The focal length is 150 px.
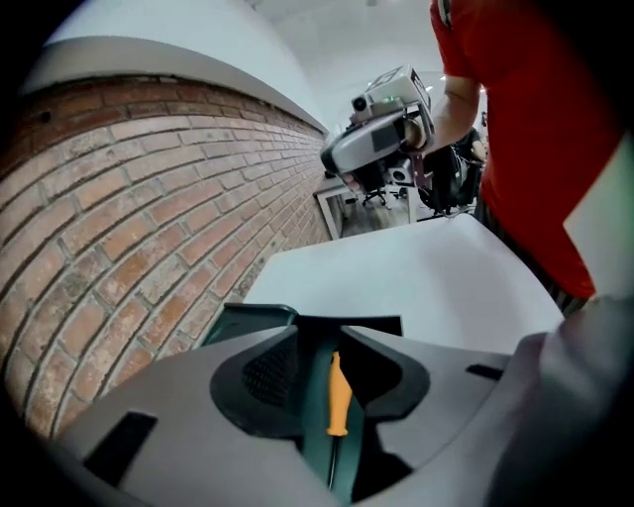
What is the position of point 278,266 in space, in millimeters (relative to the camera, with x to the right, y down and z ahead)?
(-115, 38, 436)

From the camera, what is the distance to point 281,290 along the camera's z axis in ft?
1.164

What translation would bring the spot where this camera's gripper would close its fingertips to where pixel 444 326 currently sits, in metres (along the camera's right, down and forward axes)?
(0.173, 0.050, 0.053)

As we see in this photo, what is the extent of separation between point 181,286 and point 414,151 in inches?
19.23

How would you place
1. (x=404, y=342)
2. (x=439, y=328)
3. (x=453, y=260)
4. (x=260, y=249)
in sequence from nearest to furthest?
(x=404, y=342) → (x=439, y=328) → (x=453, y=260) → (x=260, y=249)

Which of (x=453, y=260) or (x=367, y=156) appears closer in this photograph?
(x=367, y=156)

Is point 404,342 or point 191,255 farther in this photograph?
point 191,255

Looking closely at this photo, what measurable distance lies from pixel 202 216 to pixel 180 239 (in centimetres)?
9.0

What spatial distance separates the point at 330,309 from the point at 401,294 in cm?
13.0

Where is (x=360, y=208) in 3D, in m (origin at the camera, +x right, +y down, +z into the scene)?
(0.741, -0.797, 2.492)

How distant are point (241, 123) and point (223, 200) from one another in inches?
16.48

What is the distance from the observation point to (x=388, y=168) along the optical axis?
6.78 inches

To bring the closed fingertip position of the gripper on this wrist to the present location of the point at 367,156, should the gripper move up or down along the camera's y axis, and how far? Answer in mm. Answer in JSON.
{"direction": "up", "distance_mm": 143}

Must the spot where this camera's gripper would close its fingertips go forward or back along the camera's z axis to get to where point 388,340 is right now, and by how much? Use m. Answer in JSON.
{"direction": "back", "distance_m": 0.034}

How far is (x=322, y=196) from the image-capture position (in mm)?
1137

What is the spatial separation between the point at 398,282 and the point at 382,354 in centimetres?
21.9

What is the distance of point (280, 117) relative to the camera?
84.1cm

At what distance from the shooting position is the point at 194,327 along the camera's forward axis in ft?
0.894

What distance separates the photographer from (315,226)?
1093mm

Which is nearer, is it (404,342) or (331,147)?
(404,342)

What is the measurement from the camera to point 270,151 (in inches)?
27.14

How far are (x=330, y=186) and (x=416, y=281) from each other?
1.082 meters

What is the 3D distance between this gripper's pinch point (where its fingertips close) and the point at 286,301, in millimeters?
235

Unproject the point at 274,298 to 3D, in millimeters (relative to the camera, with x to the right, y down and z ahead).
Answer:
(-102, 107, 344)

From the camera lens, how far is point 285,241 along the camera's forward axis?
2.315ft

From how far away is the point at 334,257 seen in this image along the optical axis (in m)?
0.370

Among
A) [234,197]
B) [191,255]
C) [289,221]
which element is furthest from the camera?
[289,221]
